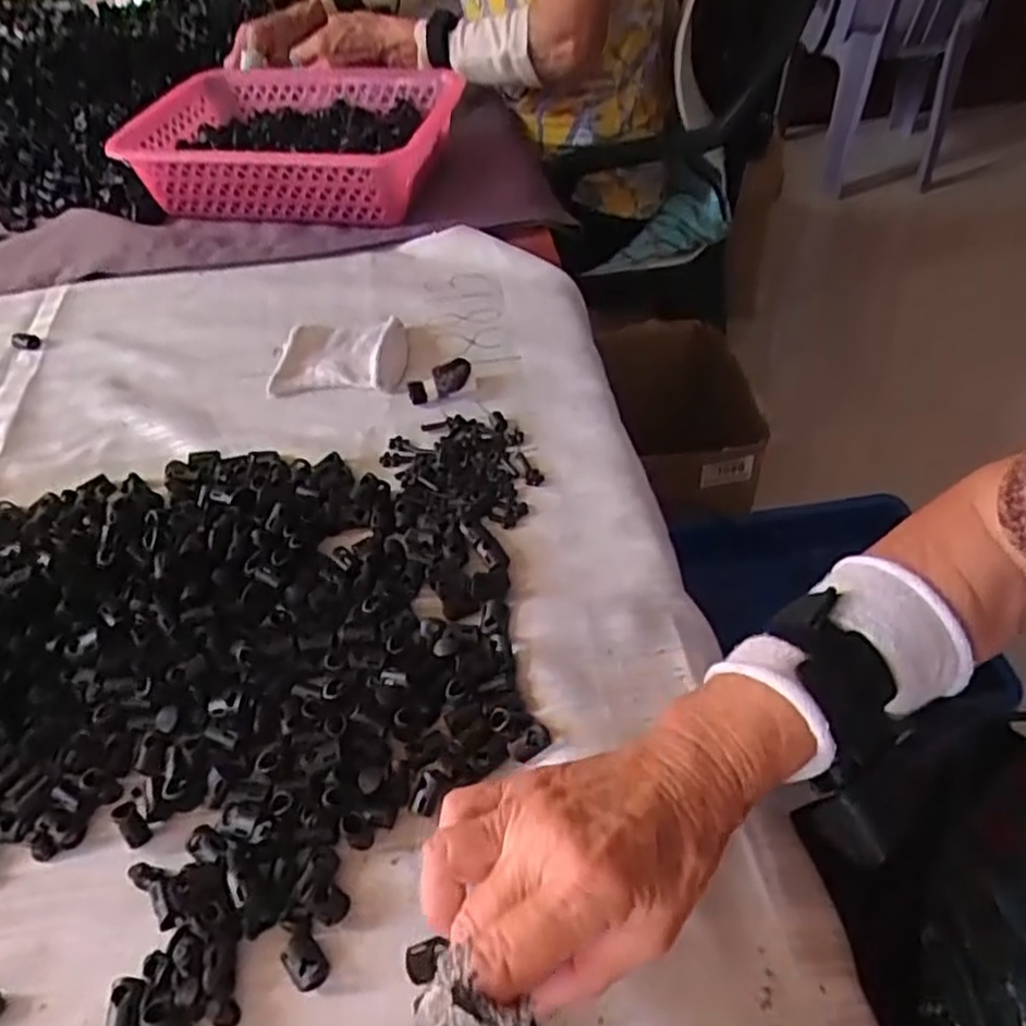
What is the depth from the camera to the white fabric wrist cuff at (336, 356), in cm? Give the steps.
Edges: (277, 361), (408, 356)
Real span across the view: about 9.7 cm
Span in the image = sqrt((408 - 277)^2 + (361 - 356)^2) = 131 px
Focal length: about 750 px
Distance from the camera = focal length * real span / span in the image = 750 * 9.7 / 131 = 55.5 cm
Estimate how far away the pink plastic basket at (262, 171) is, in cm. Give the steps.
Edges: (109, 138), (438, 149)
Real span across the view: about 31.0 cm
Span in the image = sqrt((438 - 109)^2 + (149 - 138)^2) = 329 px
Distance from the camera = focal length * real span / span in the image = 750 * 31.0 / 329 = 70.7 cm
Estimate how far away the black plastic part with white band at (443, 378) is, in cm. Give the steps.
Edges: (409, 398), (471, 367)
Real span across the view: about 4.8 cm
Span in the image = sqrt((471 - 409)^2 + (398 - 367)^2) = 69 px
Distance from the camera = focal length * real span / span in the image = 750 * 4.8 / 69 = 52.2 cm
